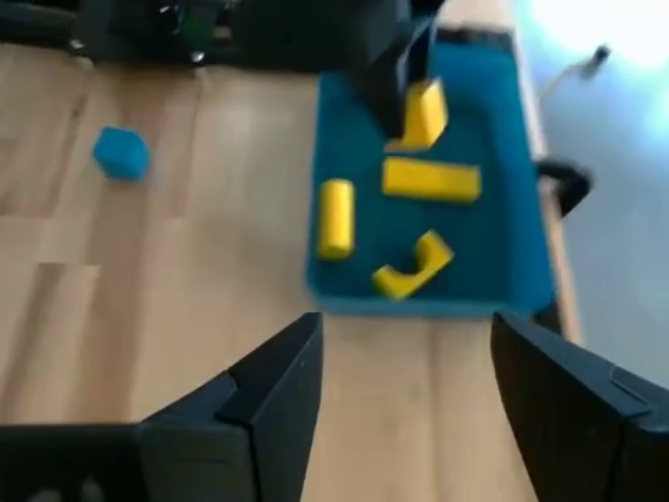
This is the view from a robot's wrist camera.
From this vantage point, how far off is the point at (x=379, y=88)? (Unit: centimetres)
24.6 centimetres
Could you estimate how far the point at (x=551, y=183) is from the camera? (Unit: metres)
0.435 metres
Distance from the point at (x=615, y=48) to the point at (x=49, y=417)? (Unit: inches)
90.9 inches
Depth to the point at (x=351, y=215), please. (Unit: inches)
16.1 inches
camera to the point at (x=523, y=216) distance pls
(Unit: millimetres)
377 millimetres
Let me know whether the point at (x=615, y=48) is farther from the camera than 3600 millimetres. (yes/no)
No
